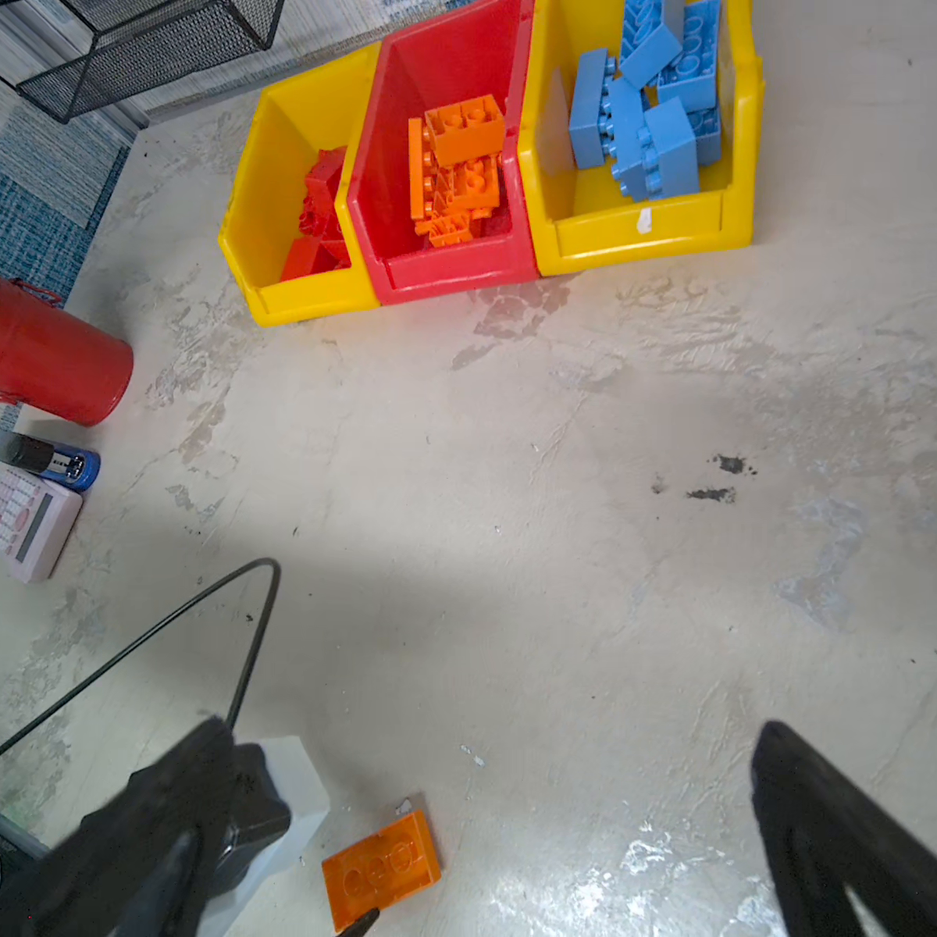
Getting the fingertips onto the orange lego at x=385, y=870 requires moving 5.9cm left, 22.0cm down and 9.9cm forward.
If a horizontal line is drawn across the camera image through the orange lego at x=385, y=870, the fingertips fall above it.
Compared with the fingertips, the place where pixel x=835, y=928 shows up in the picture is lower.
